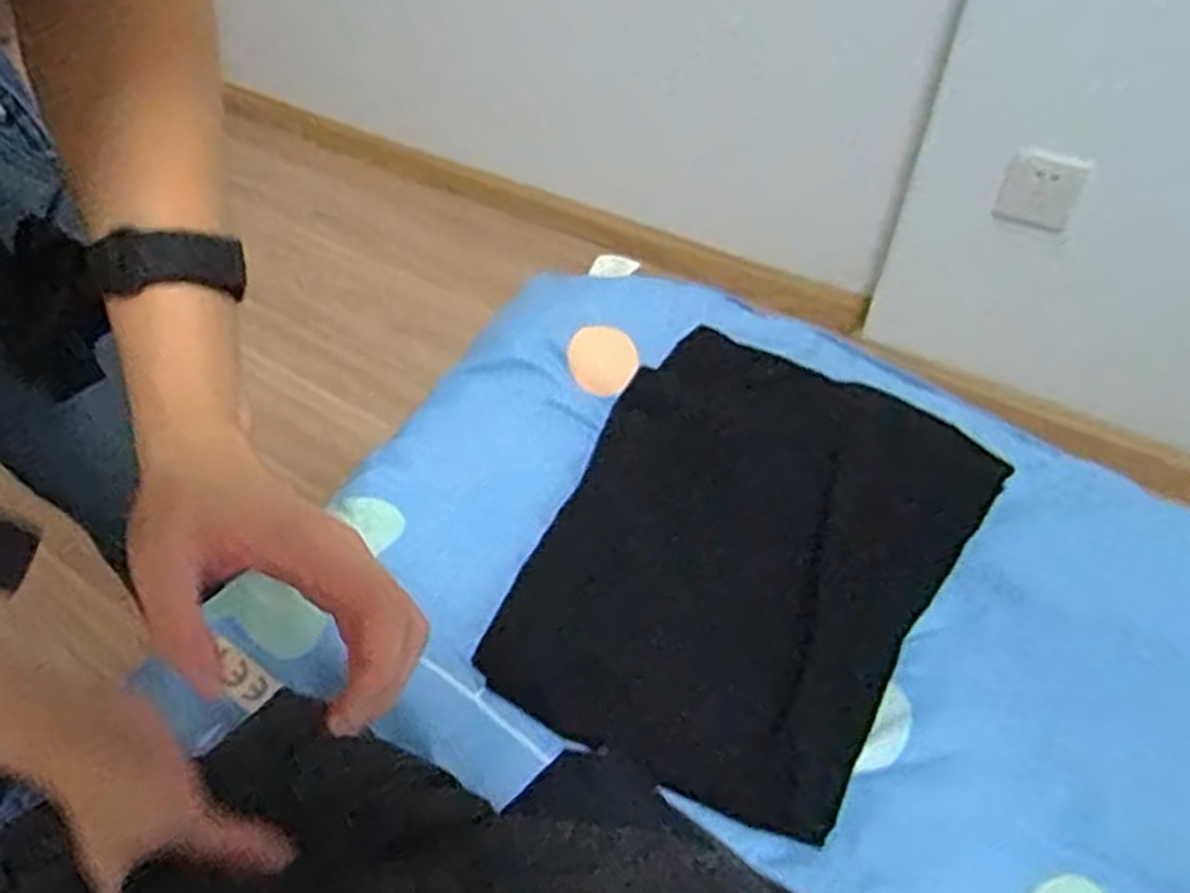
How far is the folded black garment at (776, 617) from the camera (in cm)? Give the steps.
Edges: (867, 384), (665, 788)
Real size ≈ 32.8 cm
Apparent size = √((867 - 665)² + (788 - 384)²) = 452 px
Focal length ≈ 900 px
Depth = focal length · real size / apparent size = 900 · 32.8 / 452 = 65.3 cm
